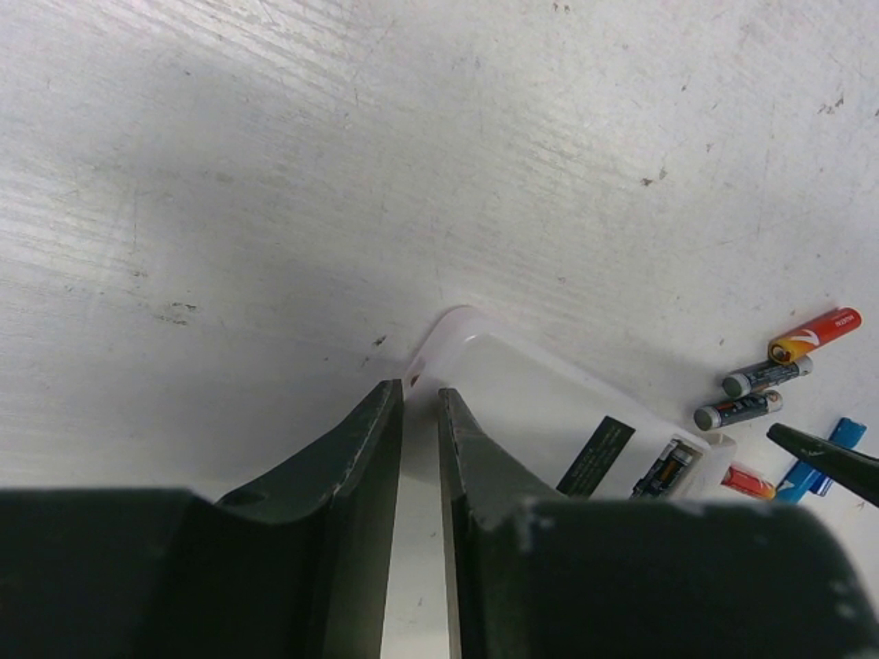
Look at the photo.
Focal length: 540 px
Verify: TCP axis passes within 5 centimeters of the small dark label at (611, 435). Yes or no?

no

